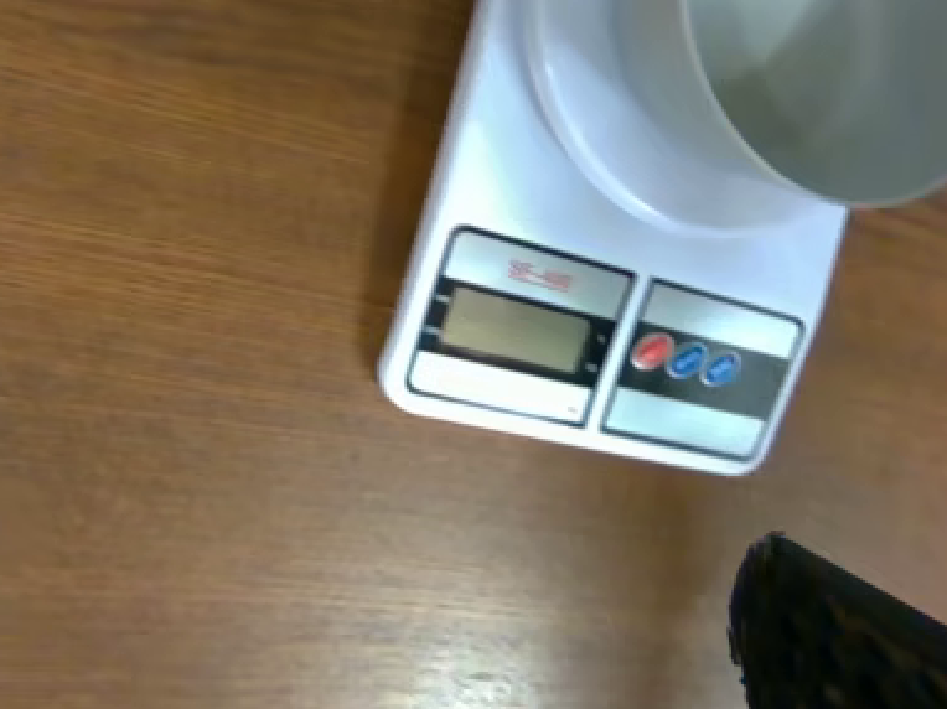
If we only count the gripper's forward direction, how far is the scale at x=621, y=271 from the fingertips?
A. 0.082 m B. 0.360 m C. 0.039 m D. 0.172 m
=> D
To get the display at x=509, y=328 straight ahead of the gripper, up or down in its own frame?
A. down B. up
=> A
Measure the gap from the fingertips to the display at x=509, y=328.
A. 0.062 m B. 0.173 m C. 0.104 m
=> B
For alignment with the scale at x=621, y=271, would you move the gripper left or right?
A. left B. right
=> B
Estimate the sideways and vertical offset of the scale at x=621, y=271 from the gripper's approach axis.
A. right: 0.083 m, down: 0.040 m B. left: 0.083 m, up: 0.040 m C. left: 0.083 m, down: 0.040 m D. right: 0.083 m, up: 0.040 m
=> A
